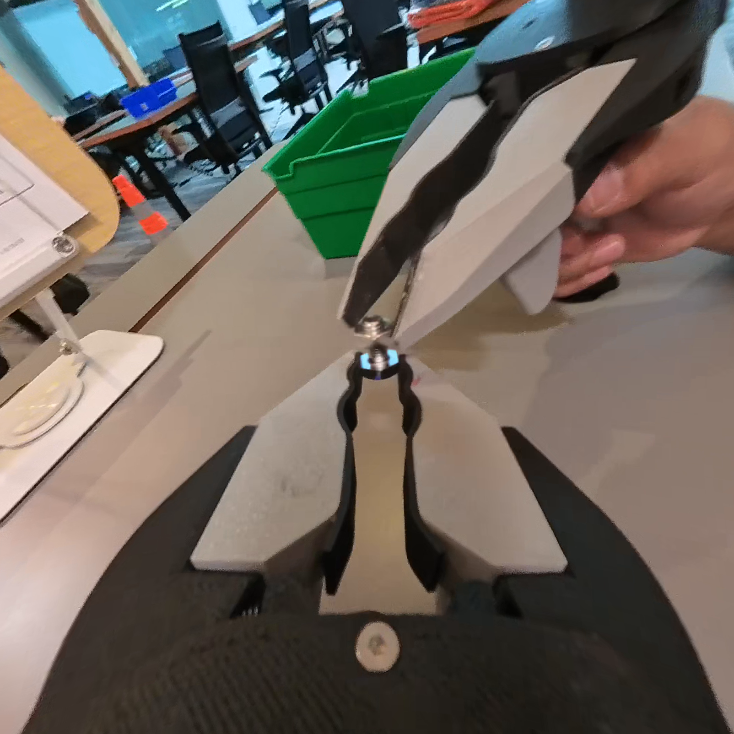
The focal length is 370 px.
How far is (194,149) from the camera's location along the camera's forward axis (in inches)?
112.04

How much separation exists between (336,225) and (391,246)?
0.872 ft

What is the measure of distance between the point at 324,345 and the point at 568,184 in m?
0.235

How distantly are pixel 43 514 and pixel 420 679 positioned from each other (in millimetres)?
359

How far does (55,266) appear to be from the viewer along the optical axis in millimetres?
297

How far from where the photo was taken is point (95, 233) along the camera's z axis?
1.067ft

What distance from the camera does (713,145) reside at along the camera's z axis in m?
0.141

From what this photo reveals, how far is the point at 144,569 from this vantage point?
2.45 inches

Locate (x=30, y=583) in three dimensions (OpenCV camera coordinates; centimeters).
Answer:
(-22.2, 14.4, 24.5)

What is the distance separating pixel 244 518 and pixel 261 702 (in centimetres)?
3.2

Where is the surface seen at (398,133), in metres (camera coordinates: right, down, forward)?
(0.040, -0.284, 0.473)

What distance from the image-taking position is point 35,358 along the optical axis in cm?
48.9

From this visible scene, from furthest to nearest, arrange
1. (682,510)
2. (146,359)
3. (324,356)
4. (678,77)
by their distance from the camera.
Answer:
(146,359) > (324,356) > (682,510) > (678,77)

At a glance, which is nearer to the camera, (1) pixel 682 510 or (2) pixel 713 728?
(2) pixel 713 728

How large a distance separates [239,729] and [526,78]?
190 mm

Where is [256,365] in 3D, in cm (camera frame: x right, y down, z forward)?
(-9.5, 0.0, 32.7)

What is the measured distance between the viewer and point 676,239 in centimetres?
17.4

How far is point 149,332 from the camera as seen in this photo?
1.434 ft

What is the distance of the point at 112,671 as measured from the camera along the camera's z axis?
0.049m

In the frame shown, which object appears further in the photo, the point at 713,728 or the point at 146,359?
the point at 146,359

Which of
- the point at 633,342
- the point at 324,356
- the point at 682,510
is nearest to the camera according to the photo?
the point at 682,510

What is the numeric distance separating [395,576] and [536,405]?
0.401ft
